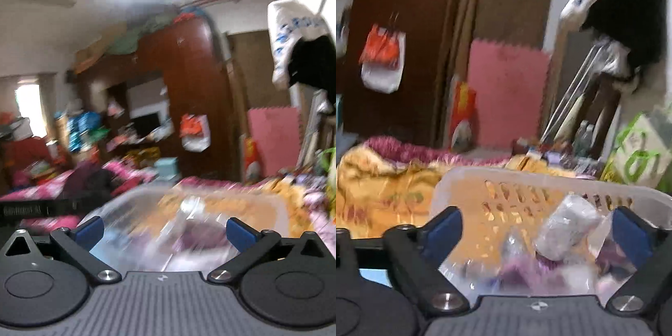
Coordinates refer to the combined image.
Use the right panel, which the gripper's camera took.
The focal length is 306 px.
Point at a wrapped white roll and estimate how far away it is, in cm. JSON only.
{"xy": [567, 232], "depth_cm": 28.7}
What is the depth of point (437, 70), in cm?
216.5
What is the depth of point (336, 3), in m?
2.136
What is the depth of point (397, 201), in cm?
86.0
